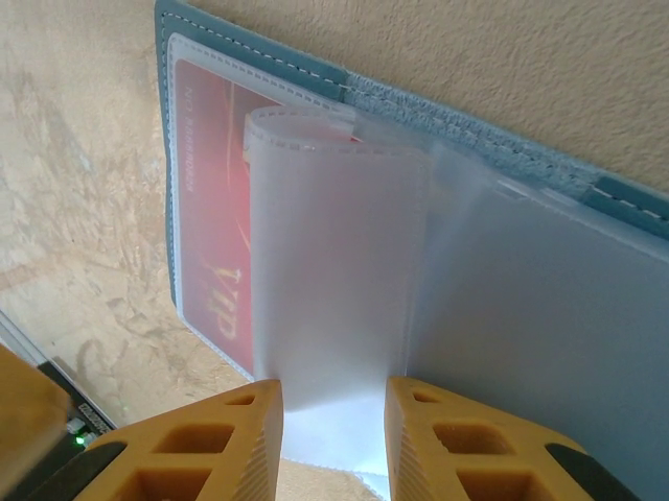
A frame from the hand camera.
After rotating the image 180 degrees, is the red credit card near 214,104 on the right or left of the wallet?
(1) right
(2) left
(1)
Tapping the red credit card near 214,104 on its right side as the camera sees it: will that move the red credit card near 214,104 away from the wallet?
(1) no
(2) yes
(2)
